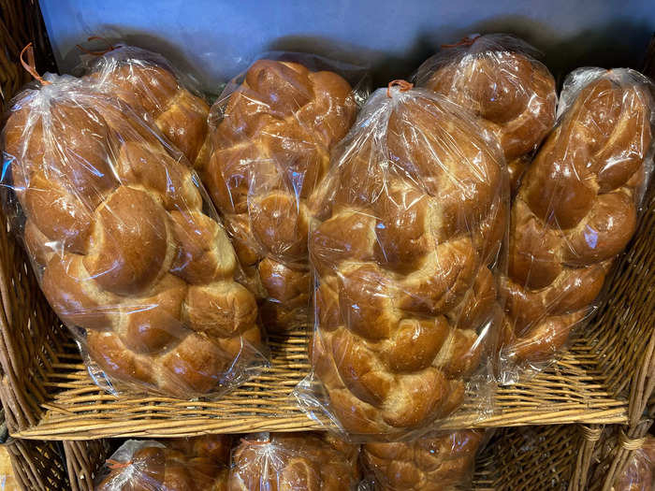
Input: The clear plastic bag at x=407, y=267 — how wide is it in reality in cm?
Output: 17.0 centimeters
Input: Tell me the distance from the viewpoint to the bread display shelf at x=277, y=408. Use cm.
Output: 67.0 centimeters
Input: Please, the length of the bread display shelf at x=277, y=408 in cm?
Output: 63.2 centimeters
